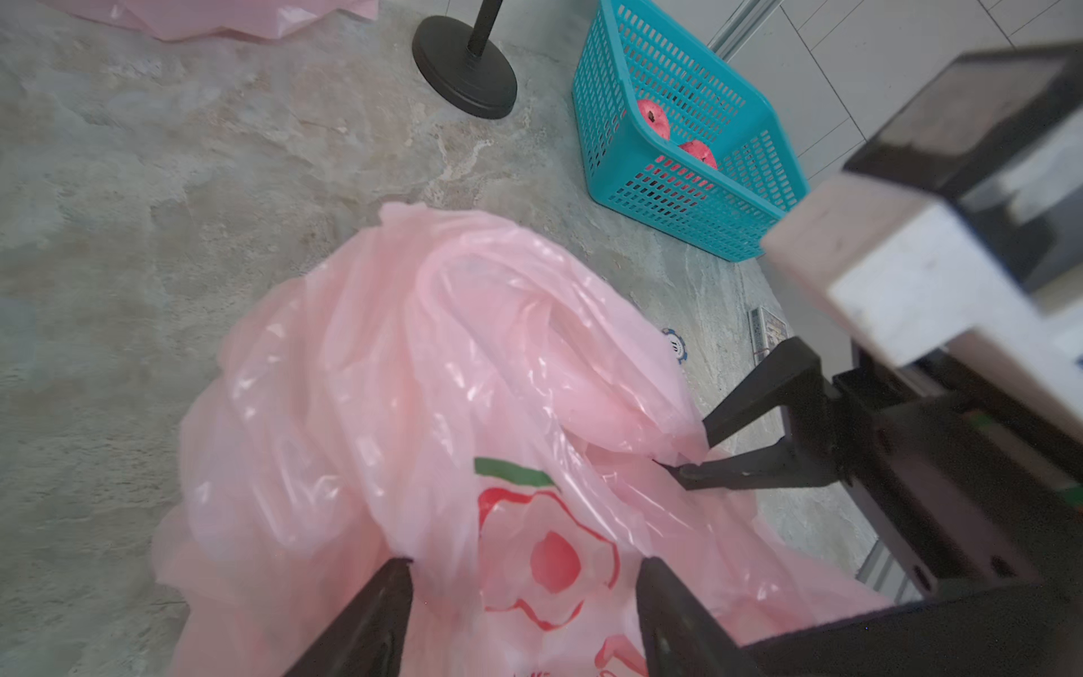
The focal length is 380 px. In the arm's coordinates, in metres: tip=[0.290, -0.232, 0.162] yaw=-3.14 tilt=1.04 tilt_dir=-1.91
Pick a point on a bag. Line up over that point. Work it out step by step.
Bag: at (167, 24)
Going straight down, the gripper lands at: (396, 565)
Error right in the picture ≈ -0.196 m
Error up in the picture ≈ 0.292 m
Picture right, in the arm's axes = (cos(yaw), sin(yaw)) = (cos(-3.14), sin(-3.14)) = (-1.000, -0.002)
Picture up, in the arm's axes = (-sin(yaw), cos(yaw)) = (0.002, -1.000)
Move = error right · picture right + error up · picture up = -0.196 · (-1.000, -0.002) + 0.292 · (0.002, -1.000) = (0.197, -0.292) m
Target = tip + move = (0.290, -0.232) + (0.197, -0.292) = (0.487, -0.524) m
Length of the move = √(0.197² + (-0.292)²) = 0.352 m
Lined up already (within 0.02 m)? 0.352 ≥ 0.02, so no
